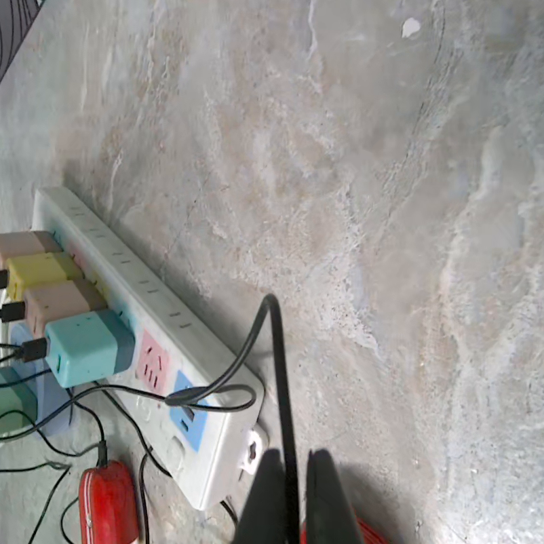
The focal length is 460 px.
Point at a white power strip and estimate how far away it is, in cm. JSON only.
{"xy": [209, 447], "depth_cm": 25.7}
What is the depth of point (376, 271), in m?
0.216
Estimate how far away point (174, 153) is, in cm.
32.4
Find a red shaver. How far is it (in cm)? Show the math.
Pixel: (109, 512)
Edge pixels: (80, 519), (137, 513)
Size in pixels = √((137 − 80)² + (519 − 513)²) = 57 px
True size ≈ 4.5 cm
Depth = focal length × true size / size in pixels = 460 × 4.5 / 57 = 36.3 cm
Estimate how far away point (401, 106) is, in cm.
20.6
